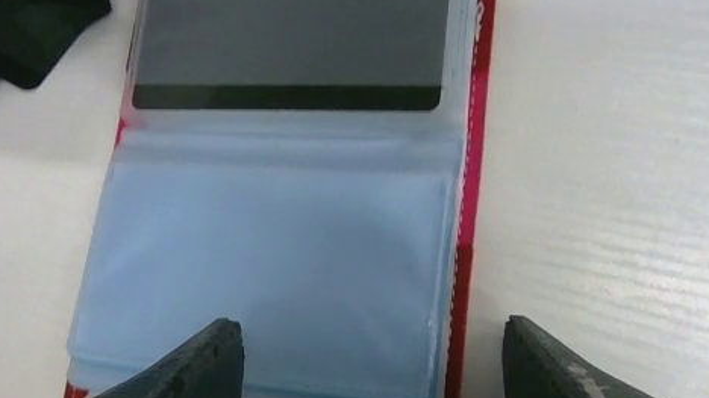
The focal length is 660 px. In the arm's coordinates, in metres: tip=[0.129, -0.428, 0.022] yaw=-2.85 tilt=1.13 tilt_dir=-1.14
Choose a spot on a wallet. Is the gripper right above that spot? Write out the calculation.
Wallet: pixel (287, 211)
Spot straight below the gripper: (373, 333)
Gap right in the image ≈ -0.022 m
Gap up in the image ≈ 0.031 m
Image right, in the arm's axes = (cos(yaw), sin(yaw)) = (cos(-2.85), sin(-2.85)) = (-0.958, -0.287)
Image up, in the arm's axes = (-sin(yaw), cos(yaw)) = (0.287, -0.958)
Move = gap right × image right + gap up × image up = -0.022 × (-0.958, -0.287) + 0.031 × (0.287, -0.958) = (0.030, -0.023) m
Goal = tip + move = (0.129, -0.428) + (0.030, -0.023) = (0.159, -0.451) m
Distance to move = √(0.030² + (-0.023)²) = 0.038 m
Lined up (within 0.02 m)? 0.038 ≥ 0.02, so no
